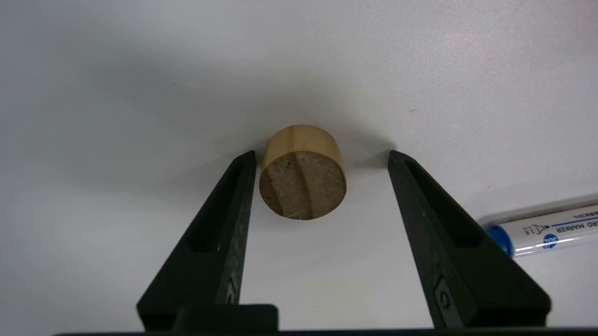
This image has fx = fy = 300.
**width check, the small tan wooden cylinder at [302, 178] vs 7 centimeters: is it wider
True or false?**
False.

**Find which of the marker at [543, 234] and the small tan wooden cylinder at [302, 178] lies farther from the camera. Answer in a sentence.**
Comparing the small tan wooden cylinder at [302, 178] and the marker at [543, 234], the more distant object is the marker.

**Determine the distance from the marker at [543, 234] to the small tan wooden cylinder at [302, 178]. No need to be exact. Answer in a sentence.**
Measured in 3D, the distance from the marker at [543, 234] to the small tan wooden cylinder at [302, 178] is 12 centimeters.

